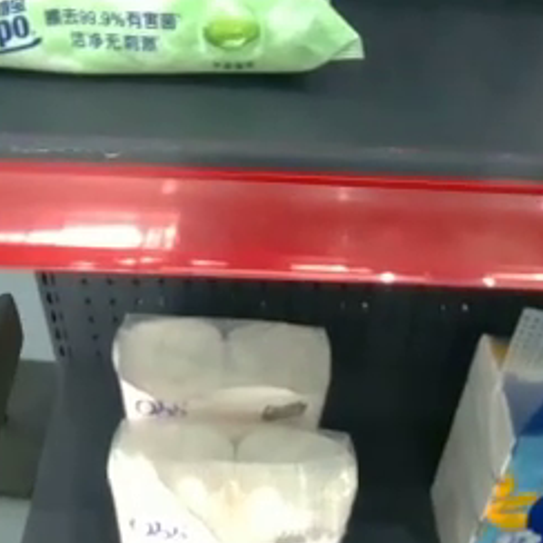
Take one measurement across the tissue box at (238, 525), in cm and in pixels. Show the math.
Real span ≈ 15.7 cm
Edges: (120, 519), (344, 532)
Span in the image = √((344 − 120)² + (532 − 519)²) = 224 px
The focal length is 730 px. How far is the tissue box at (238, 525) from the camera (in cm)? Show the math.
Distance = focal length × real span / span in the image = 730 × 15.7 / 224 = 51.2 cm
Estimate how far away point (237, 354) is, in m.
0.572
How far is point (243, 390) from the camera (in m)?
0.556
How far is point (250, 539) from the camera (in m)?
0.506
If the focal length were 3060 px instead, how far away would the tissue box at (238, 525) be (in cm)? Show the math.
Distance = focal length × real span / span in the image = 3060 × 15.7 / 224 = 214.5 cm
